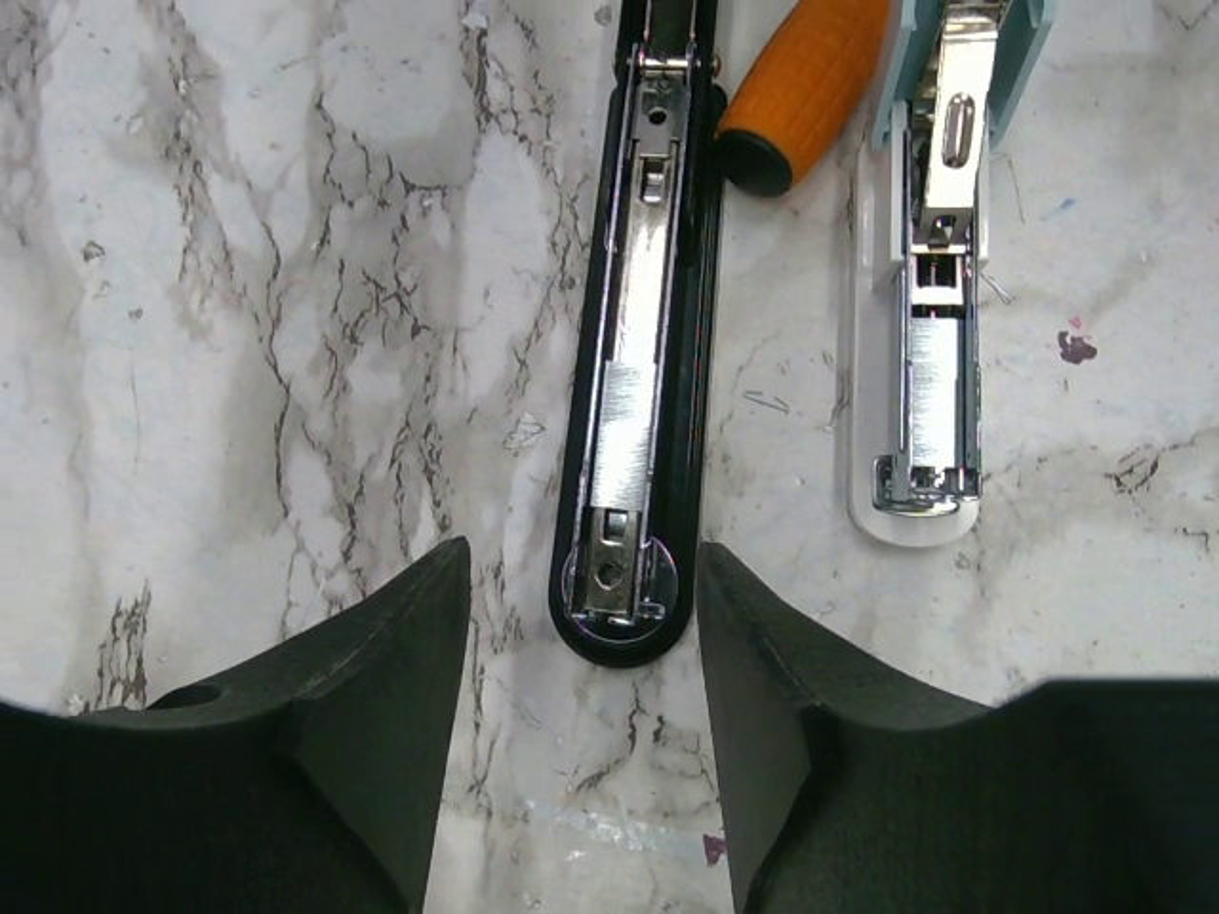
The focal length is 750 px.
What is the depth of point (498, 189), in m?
0.21
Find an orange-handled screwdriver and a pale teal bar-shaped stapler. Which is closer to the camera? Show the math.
Orange-handled screwdriver: pixel (802, 90), depth ≈ 17.4 cm
Pale teal bar-shaped stapler: pixel (959, 58), depth ≈ 15.0 cm
Comparison: 15.0 < 17.4
Closer to the camera: pale teal bar-shaped stapler
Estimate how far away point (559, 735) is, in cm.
19.1
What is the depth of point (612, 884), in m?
0.18
